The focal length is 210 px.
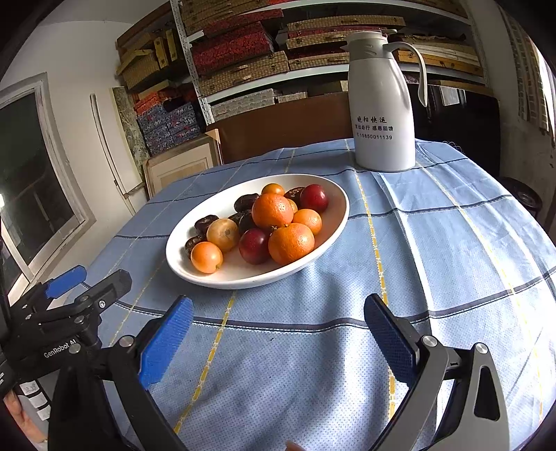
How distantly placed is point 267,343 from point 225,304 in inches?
2.77

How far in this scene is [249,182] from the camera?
0.391 metres

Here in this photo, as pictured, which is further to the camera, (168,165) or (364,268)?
(168,165)

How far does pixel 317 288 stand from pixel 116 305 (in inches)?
11.82

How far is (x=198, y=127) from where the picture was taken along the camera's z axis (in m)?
1.229

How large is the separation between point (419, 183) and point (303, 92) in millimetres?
1032

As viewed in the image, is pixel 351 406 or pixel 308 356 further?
pixel 308 356

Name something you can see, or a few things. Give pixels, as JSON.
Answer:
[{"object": "bowl", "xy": [334, 215]}]

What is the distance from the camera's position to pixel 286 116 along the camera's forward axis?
1072mm

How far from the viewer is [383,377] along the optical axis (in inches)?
4.68

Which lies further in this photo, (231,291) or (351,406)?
(231,291)

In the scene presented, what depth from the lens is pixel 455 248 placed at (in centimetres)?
18.9

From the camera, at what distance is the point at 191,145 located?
1.190 metres

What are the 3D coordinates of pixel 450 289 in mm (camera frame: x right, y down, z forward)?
(166, 52, 155)

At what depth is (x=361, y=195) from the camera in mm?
328

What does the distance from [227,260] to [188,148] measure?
1.222 meters

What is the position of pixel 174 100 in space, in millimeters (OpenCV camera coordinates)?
(-789, -1023, 1227)

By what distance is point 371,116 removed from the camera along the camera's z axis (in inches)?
13.01
